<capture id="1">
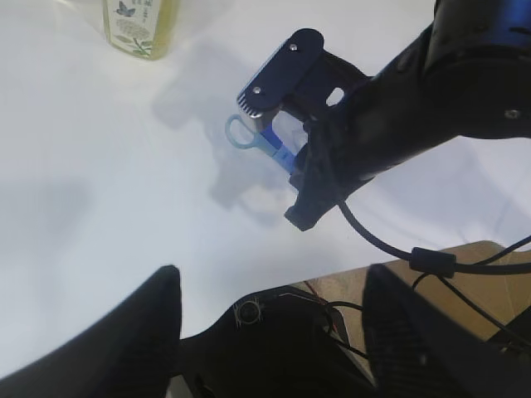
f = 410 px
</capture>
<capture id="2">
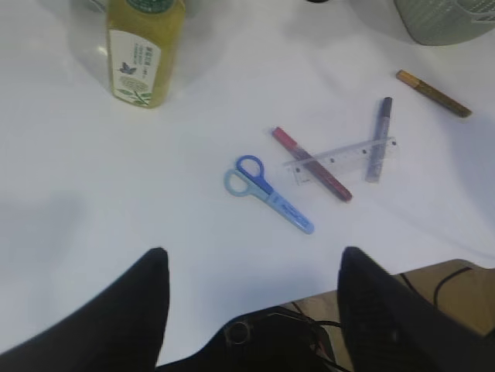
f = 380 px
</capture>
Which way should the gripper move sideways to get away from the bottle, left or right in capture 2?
Right
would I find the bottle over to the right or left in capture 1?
Left
